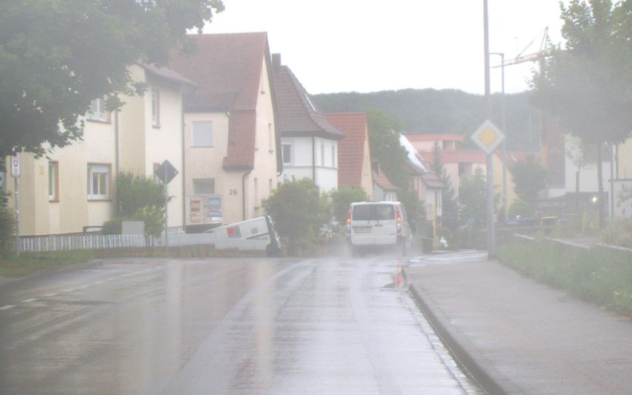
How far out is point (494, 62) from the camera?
4520 cm

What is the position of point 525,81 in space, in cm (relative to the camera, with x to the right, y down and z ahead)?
(455, -251, 4524)

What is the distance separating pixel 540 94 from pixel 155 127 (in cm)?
3466

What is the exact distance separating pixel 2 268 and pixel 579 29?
17.6m

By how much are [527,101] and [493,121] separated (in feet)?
2.79

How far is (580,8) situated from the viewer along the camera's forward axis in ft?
157

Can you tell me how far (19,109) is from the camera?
42223 millimetres

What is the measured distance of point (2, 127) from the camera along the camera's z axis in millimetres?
41520

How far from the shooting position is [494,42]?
4526 cm

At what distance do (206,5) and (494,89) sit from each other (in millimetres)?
6918

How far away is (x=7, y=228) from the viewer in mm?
44021

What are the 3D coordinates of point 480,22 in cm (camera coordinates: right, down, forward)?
(359, -378, 4513)

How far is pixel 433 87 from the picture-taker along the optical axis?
45.3 meters

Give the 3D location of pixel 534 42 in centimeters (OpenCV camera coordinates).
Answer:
(473, -335, 4509)

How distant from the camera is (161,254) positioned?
6013cm

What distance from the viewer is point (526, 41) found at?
45.0 m
